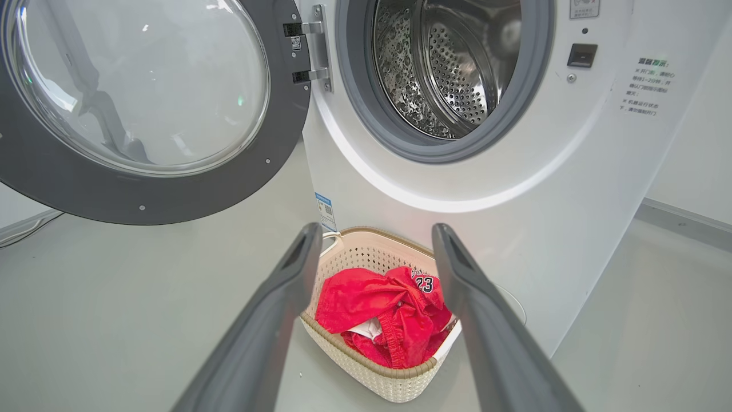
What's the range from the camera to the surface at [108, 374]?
Around 48.7 cm
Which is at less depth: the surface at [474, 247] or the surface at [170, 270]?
The surface at [474, 247]
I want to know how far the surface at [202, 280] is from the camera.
Around 67.9 cm
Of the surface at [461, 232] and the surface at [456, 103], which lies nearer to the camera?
The surface at [461, 232]
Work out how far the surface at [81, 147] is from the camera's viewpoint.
Around 33.4 cm
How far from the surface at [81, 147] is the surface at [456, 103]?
Around 75.5 cm
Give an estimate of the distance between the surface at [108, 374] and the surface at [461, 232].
Around 67.5 cm
